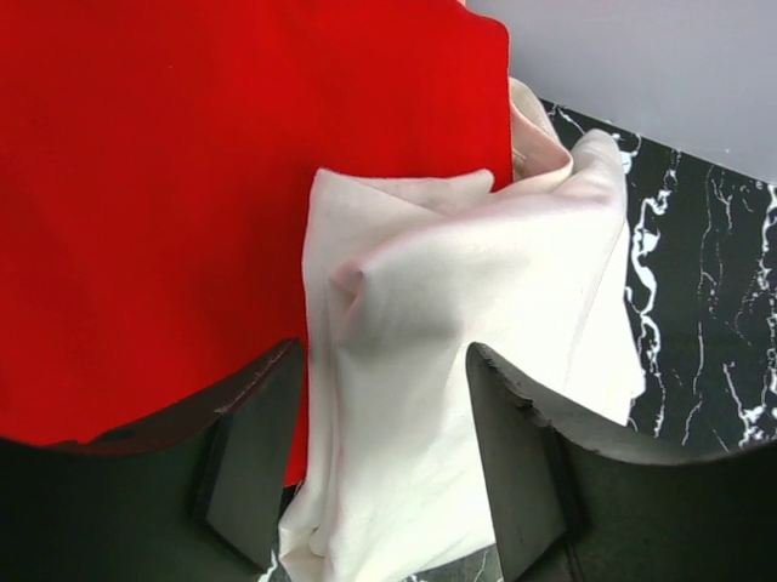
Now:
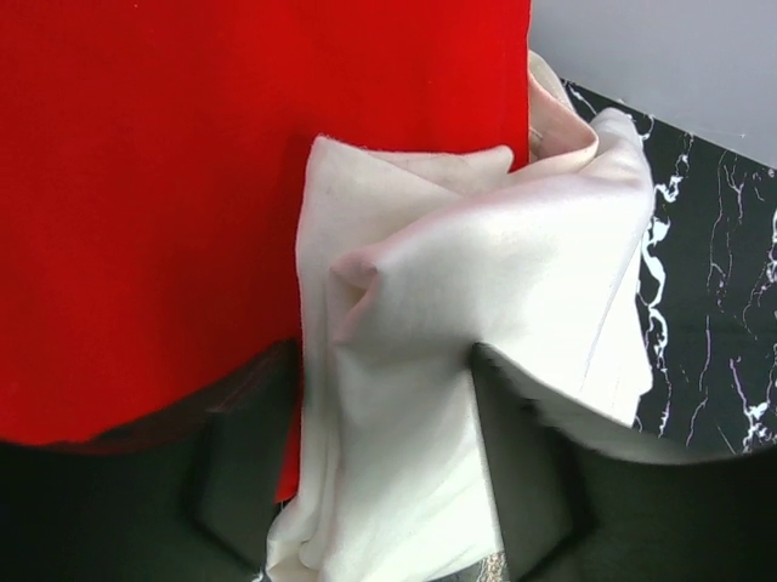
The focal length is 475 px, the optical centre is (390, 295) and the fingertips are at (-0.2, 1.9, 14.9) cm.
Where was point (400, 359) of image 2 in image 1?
[391, 357]
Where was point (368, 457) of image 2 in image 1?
[366, 445]
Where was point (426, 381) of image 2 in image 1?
[415, 375]
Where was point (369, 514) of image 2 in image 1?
[369, 500]
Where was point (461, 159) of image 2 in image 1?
[445, 182]
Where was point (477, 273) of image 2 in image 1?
[455, 277]
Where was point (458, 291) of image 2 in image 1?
[438, 292]
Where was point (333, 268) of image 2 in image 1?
[331, 277]
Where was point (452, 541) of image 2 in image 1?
[450, 527]
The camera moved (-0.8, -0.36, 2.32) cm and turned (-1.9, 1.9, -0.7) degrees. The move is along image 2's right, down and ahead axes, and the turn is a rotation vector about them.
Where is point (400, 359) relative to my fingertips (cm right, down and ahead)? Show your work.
In image 1: (391, 357)
Lens distortion: small
Without the rotation = (391, 357) rotated by (1.9, -1.9, 0.7) degrees = (375, 341)
Shift in x = 375 - 400 = -25 px
Pixels from centre = 375 - 390 = -15 px
Depth = (focal length * move right - pixels from centre * move ahead) / shift = (475 * (-0.8) - (-15) * 2.32) / (-25) = (-380 - (-34.8)) / (-25) = -345.2 / (-25) = 13.8 cm
Right of the camera = (x - centre x) * depth / focal length = (400 - 390) * 13.8 / 475 = 0.3 cm
Down from the camera = (y - centre y) * depth / focal length = (359 - 295) * 13.8 / 475 = 1.9 cm
Offset = (right, down, depth) - fingertips = (0.3, 1.9, 13.8) - (-0.2, 1.9, 14.9) = (0.5, 0.0, -1.1) cm
Is that point where the fingertips would close? yes
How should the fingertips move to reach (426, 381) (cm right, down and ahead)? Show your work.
In image 1: (415, 375)
Lens distortion: small
Without the rotation = (415, 375) rotated by (1.9, -1.9, 0.7) degrees = (398, 359)
Shift in x = 398 - 426 = -28 px
Pixels from centre = 398 - 390 = 8 px
Depth = (focal length * move right - pixels from centre * move ahead) / shift = (475 * (-0.8) - 8 * 2.32) / (-28) = (-380 - 18.56) / (-28) = -398.56 / (-28) = 14.2 cm
Right of the camera = (x - centre x) * depth / focal length = (426 - 390) * 14.2 / 475 = 1.1 cm
Down from the camera = (y - centre y) * depth / focal length = (381 - 295) * 14.2 / 475 = 2.6 cm
Offset = (right, down, depth) - fingertips = (1.1, 2.6, 14.2) - (-0.2, 1.9, 14.9) = (1.3, 0.7, -0.7) cm
Is that point where the fingertips would close? yes
